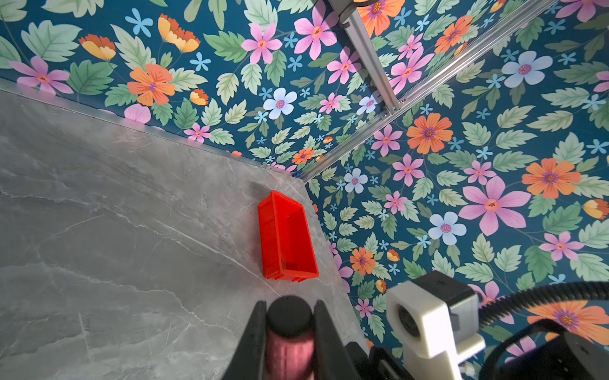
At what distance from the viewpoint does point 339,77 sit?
21.14 inches

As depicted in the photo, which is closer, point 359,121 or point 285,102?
point 285,102

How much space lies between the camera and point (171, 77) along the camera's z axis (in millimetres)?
389

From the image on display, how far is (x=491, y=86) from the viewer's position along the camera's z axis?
23.08 inches

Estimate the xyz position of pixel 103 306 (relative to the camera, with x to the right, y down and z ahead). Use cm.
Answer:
(-22.8, 12.9, 25.6)

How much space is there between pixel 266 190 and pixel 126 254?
374mm

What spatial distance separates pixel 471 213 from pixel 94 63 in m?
0.875

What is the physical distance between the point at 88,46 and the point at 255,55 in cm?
25.4

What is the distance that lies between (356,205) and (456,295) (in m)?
0.661

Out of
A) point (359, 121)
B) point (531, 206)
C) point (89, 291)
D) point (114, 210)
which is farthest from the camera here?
point (359, 121)

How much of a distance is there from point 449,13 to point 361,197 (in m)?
0.505

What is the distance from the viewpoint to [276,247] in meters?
0.452

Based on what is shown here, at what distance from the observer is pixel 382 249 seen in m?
0.709

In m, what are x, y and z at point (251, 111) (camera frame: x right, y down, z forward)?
(-0.102, -0.185, 0.524)

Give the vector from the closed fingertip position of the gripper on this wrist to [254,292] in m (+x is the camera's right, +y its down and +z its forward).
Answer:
(-0.076, 0.136, 0.331)

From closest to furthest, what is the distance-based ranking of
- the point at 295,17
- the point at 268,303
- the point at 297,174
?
the point at 295,17 < the point at 268,303 < the point at 297,174

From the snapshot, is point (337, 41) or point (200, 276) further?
point (337, 41)

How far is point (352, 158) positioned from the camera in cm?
80.0

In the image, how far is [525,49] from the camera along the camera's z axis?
55.4 centimetres

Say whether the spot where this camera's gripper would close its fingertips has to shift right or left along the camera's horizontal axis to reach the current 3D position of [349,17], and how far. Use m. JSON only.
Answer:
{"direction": "right", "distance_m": 0.103}

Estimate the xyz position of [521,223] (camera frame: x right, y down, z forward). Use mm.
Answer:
(571, 74, 528)

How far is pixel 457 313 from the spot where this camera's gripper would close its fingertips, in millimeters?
106

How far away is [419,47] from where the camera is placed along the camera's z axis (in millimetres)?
544

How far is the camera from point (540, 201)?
0.513m

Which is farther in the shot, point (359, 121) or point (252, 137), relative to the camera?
point (359, 121)

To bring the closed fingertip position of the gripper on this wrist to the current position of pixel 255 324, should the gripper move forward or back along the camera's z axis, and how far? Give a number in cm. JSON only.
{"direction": "back", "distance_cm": 1.7}

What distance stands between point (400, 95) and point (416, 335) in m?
0.717
